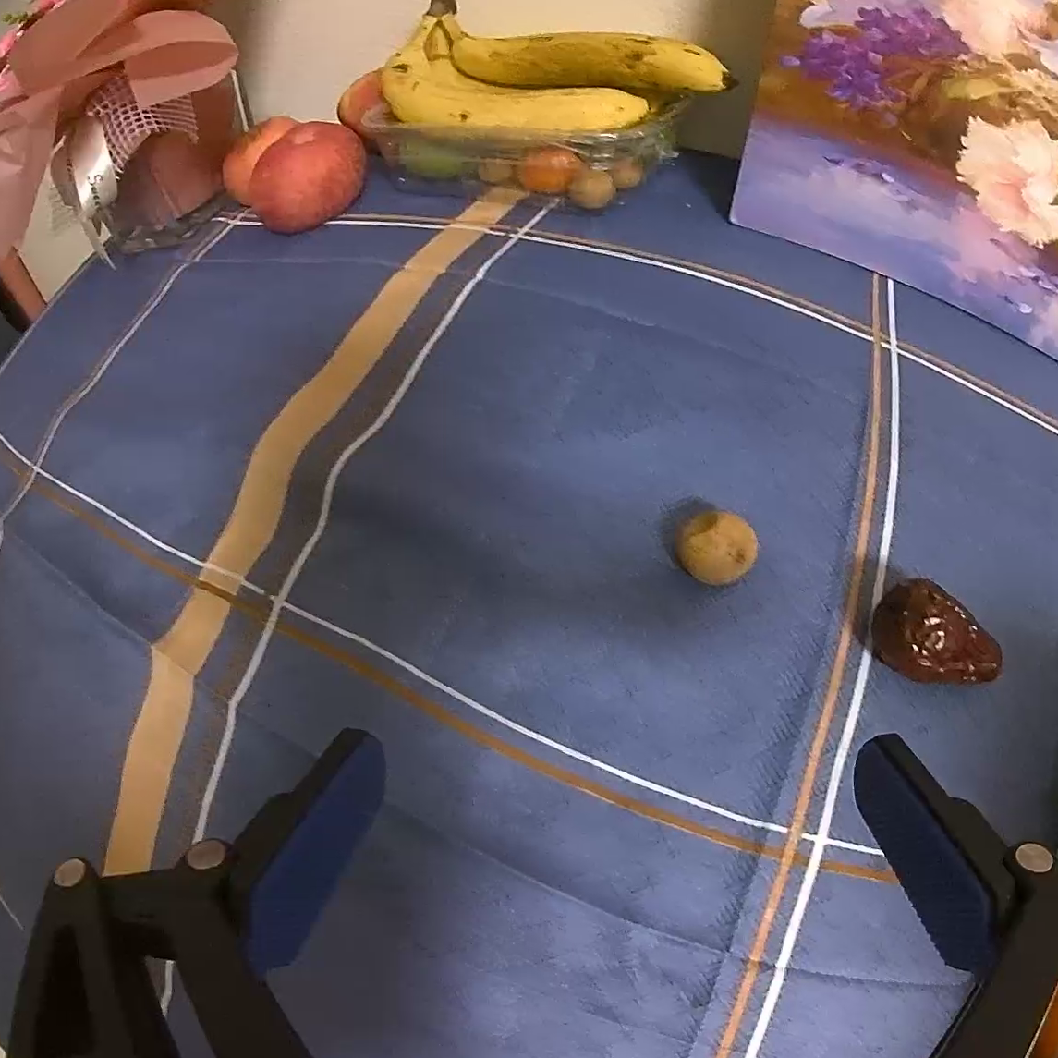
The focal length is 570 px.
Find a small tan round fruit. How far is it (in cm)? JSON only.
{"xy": [718, 548], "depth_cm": 18.2}
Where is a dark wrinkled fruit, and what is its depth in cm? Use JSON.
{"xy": [932, 634], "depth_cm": 16.5}
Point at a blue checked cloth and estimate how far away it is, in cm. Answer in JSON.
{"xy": [439, 435], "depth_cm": 21.0}
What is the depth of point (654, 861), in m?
0.157
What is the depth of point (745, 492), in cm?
20.6
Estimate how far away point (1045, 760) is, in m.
0.169
